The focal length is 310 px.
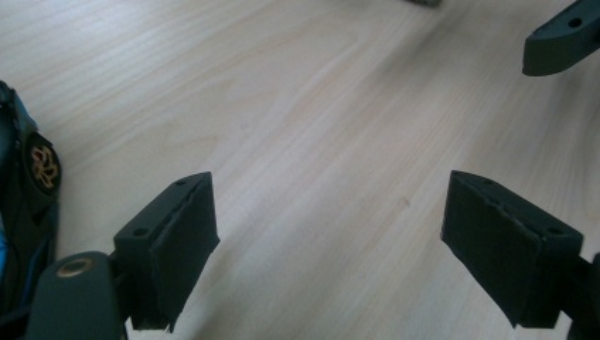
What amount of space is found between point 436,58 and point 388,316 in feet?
0.53

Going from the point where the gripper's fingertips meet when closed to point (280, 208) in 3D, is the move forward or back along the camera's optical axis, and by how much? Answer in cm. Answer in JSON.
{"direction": "forward", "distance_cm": 2.4}

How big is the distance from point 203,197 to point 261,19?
146 mm

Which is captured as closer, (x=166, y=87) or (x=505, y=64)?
(x=166, y=87)

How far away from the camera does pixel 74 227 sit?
12.1 centimetres

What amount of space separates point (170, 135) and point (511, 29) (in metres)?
0.26

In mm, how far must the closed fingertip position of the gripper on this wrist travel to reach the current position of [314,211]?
28

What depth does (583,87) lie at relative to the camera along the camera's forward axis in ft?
0.70

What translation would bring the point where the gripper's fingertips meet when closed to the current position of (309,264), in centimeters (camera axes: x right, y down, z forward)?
(-0.6, 3.2, 1.5)

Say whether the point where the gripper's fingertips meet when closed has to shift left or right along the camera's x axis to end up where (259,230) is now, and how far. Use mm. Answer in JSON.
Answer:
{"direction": "left", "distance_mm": 27}

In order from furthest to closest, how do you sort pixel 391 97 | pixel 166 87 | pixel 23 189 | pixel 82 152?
1. pixel 391 97
2. pixel 166 87
3. pixel 82 152
4. pixel 23 189

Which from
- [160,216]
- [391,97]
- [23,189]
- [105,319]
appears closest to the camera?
[105,319]

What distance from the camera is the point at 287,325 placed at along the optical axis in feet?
0.38

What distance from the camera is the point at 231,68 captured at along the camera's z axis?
170mm

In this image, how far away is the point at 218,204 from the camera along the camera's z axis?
134 mm

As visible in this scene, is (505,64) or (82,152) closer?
(82,152)

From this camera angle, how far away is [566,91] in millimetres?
207

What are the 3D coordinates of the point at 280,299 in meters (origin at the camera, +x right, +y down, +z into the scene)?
(-0.008, 0.051, 0.120)

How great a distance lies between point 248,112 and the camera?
15.8 cm

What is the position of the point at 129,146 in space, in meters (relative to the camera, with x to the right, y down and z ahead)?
(-0.078, -0.011, 0.140)

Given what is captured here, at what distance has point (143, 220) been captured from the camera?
0.227 ft

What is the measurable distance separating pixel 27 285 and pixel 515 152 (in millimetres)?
230

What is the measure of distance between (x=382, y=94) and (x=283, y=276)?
11.6 centimetres

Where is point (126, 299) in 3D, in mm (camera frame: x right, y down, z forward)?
(-35, 26, 62)

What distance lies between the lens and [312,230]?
0.443 feet

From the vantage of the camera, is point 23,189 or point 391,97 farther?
point 391,97
